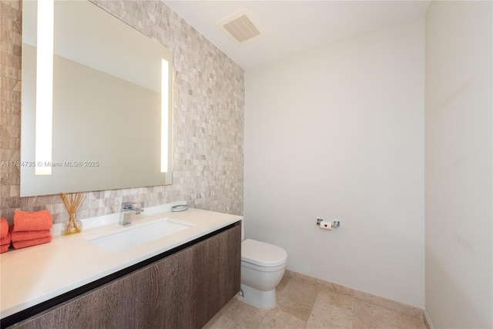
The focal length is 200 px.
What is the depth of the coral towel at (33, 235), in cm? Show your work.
Edges: (11, 236), (51, 234)
True size: about 17.2 cm
Apparent size = sqrt((51 - 11)^2 + (236 - 234)^2) = 40 px
Depth = focal length * true size / apparent size = 200 * 17.2 / 40 = 86.0 cm
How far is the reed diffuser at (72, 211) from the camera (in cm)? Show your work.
Edges: (72, 193), (74, 234)
True size: about 21.7 cm
Apparent size = sqrt((74 - 72)^2 + (234 - 193)^2) = 41 px
Depth = focal length * true size / apparent size = 200 * 21.7 / 41 = 105.9 cm
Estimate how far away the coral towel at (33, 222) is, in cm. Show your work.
Edges: (13, 221), (53, 220)
True size: about 17.4 cm
Apparent size = sqrt((53 - 13)^2 + (221 - 220)^2) = 40 px
Depth = focal length * true size / apparent size = 200 * 17.4 / 40 = 87.0 cm
